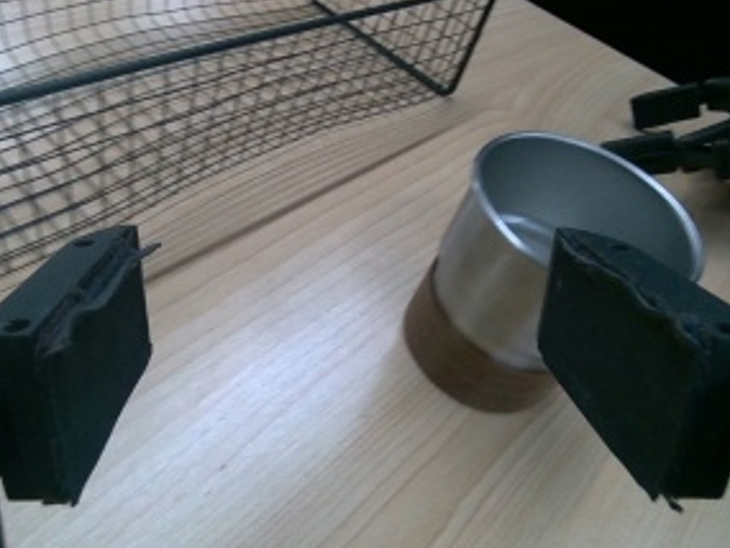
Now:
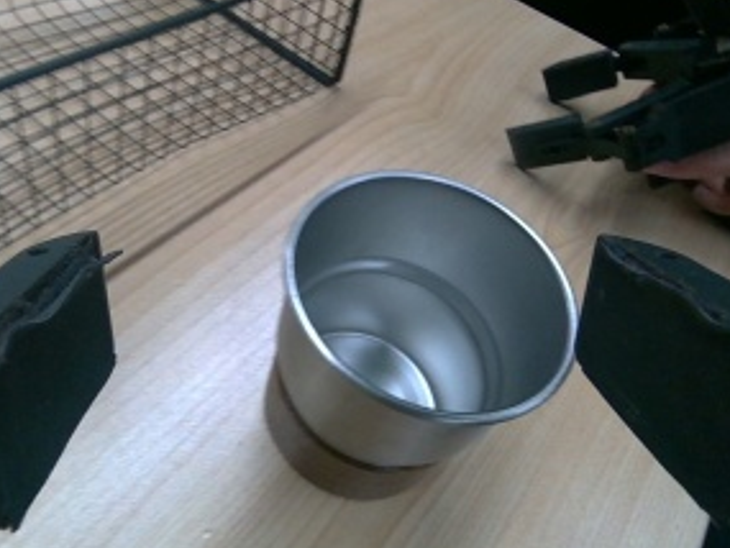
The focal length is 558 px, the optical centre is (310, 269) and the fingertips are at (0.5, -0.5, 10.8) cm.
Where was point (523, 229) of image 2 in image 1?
[649, 184]
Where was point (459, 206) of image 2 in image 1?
[593, 167]
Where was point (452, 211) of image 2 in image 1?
[586, 172]
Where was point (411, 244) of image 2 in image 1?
[545, 201]
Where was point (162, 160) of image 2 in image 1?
[293, 140]
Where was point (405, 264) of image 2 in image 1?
[536, 220]
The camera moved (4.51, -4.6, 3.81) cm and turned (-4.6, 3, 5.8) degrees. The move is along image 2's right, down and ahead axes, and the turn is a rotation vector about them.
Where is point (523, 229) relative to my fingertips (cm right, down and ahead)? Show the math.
Same point in image 1: (649, 184)
Lens distortion: small
Corrected for the turn = (649, 184) rotated by (4.6, -3, -5.8) degrees = (603, 109)
Shift in y = 109 − 229 = -120 px
Pixels from centre = 109 − 269 = -160 px
Depth = (focal length × move down − pixels from centre × move ahead) ÷ shift = (558 × (-4.6) − (-160) × 3.81) ÷ (-120) = (-2566.8 − (-609.6)) ÷ (-120) = -1957.2 ÷ (-120) = 16.3 cm
Right of the camera = (x − centre x) × depth ÷ focal length = (523 − 310) × 16.3 ÷ 558 = 6.2 cm
Down from the camera = (y − centre y) × depth ÷ focal length = (229 − 269) × 16.3 ÷ 558 = -1.2 cm
From the fingertips = (right, down, depth) − fingertips = (6.2, -1.2, 16.3) − (0.5, -0.5, 10.8) = (5.7, -0.7, 5.5) cm
If I closed now, would that point be between the fingertips? no
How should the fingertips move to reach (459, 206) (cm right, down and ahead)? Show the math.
Same point in image 1: (593, 167)
Lens distortion: small
Corrected for the turn = (593, 167) rotated by (4.6, -3, -5.8) degrees = (549, 96)
Shift in y = 96 − 206 = -110 px
Pixels from centre = 96 − 269 = -173 px
Depth = (focal length × move down − pixels from centre × move ahead) ÷ shift = (558 × (-4.6) − (-173) × 3.81) ÷ (-110) = (-2566.8 − (-659.13)) ÷ (-110) = -1907.67 ÷ (-110) = 17.3 cm
Right of the camera = (x − centre x) × depth ÷ focal length = (459 − 310) × 17.3 ÷ 558 = 4.6 cm
Down from the camera = (y − centre y) × depth ÷ focal length = (206 − 269) × 17.3 ÷ 558 = -2.0 cm
From the fingertips = (right, down, depth) − fingertips = (4.6, -2.0, 17.3) − (0.5, -0.5, 10.8) = (4.1, -1.5, 6.5) cm
If I closed now, would that point be between the fingertips? no
